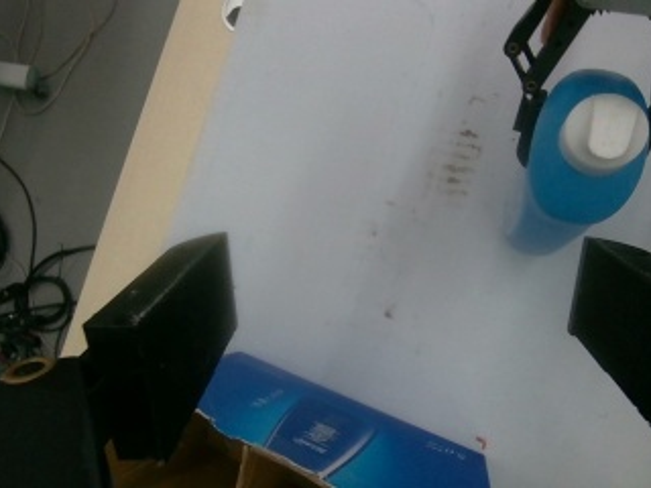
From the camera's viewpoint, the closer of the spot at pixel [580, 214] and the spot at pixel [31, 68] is the spot at pixel [580, 214].
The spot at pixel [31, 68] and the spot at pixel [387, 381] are 147cm apart.
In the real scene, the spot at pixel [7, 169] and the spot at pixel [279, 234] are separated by 139cm, point to point.
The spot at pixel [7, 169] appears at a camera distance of 144cm.
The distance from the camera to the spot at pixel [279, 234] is 44cm.
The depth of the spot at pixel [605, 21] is 37cm.
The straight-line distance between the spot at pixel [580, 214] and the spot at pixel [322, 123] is 28cm.
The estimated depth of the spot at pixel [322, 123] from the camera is 44cm.
